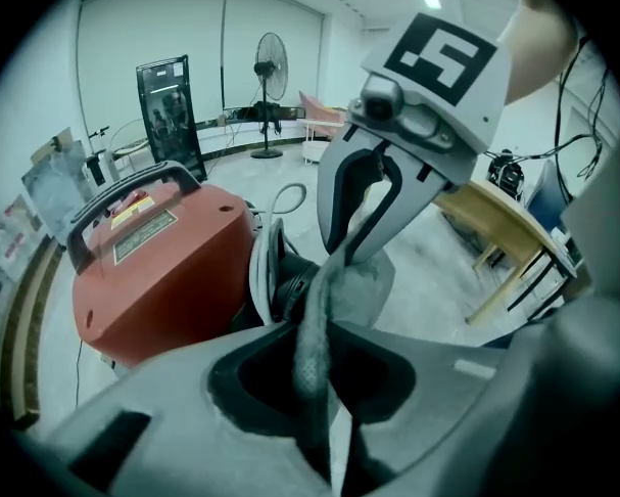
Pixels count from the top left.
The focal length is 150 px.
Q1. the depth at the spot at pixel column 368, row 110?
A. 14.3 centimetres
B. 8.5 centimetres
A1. B

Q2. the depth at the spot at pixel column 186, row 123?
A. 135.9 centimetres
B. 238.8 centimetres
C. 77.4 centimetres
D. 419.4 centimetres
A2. C

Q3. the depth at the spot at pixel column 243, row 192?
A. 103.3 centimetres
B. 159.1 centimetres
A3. A

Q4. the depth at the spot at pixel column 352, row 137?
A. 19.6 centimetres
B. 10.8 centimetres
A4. B

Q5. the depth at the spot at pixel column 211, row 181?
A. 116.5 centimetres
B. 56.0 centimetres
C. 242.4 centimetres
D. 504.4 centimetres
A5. A

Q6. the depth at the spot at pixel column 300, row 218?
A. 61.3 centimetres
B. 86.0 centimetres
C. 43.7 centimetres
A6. B

